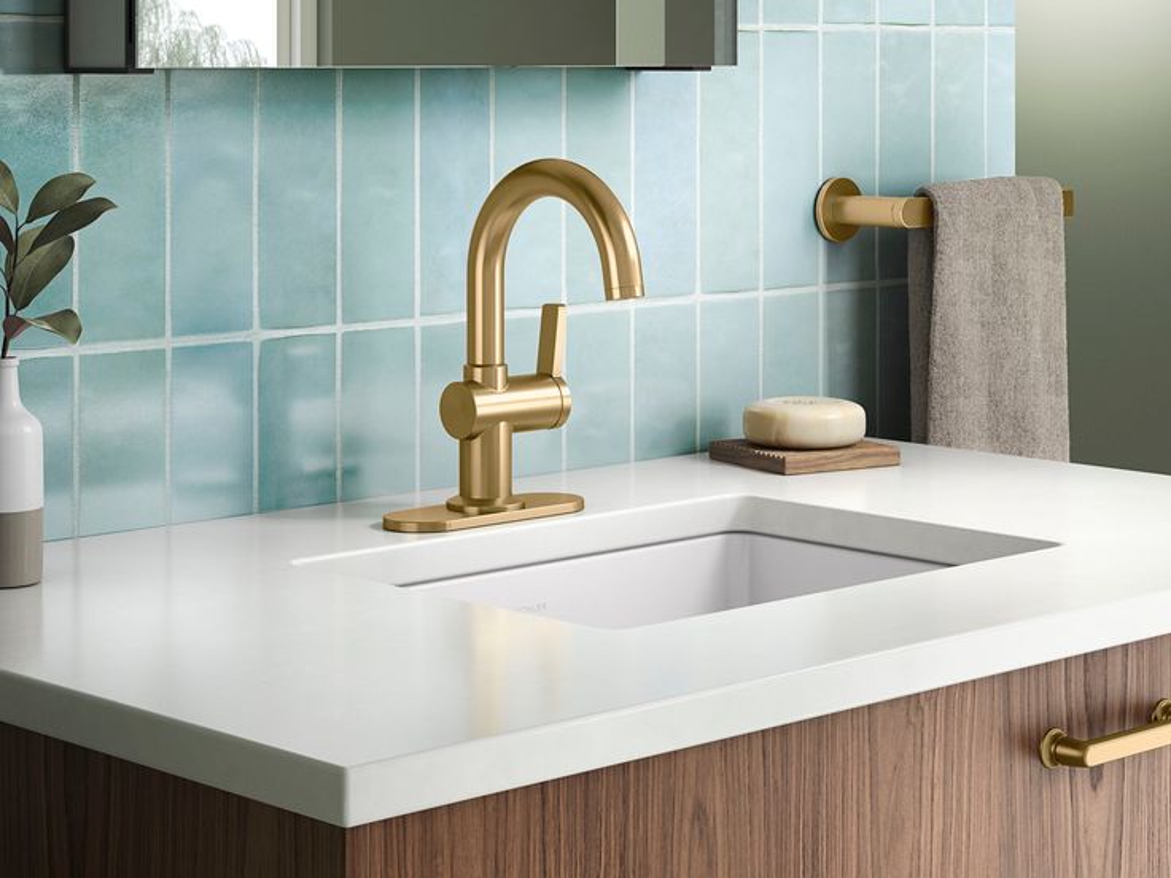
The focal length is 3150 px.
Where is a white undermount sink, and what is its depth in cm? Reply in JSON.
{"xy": [676, 560], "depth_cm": 201.7}
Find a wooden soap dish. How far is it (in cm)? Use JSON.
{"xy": [804, 458], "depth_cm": 210.4}
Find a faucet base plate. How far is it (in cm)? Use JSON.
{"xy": [482, 519], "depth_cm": 193.2}
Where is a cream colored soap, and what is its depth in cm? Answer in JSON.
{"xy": [804, 422], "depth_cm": 211.8}
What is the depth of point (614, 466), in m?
2.155
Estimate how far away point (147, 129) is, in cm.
188.1
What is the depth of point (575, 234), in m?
2.116
